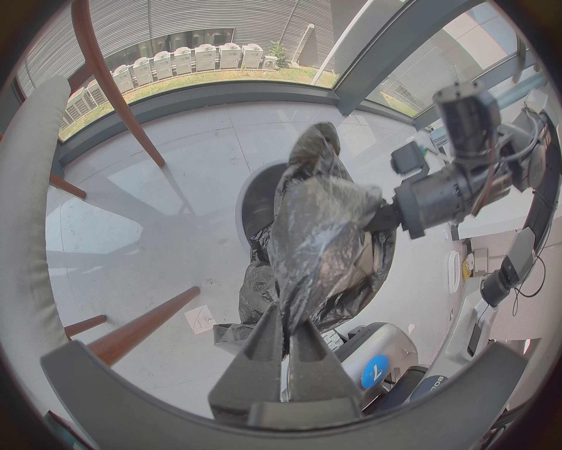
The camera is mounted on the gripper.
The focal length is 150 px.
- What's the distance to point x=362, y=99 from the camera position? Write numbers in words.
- sixty-two centimetres
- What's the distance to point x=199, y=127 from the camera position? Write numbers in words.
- forty-seven centimetres
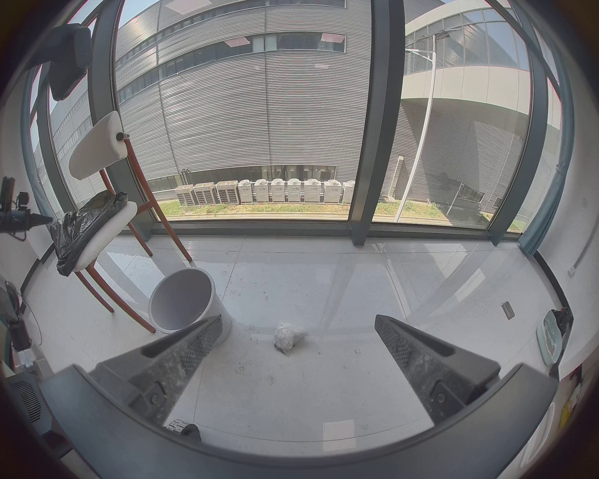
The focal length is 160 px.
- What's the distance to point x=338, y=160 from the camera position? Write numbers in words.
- seventy-six centimetres
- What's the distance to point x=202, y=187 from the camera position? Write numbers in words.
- eighty-seven centimetres
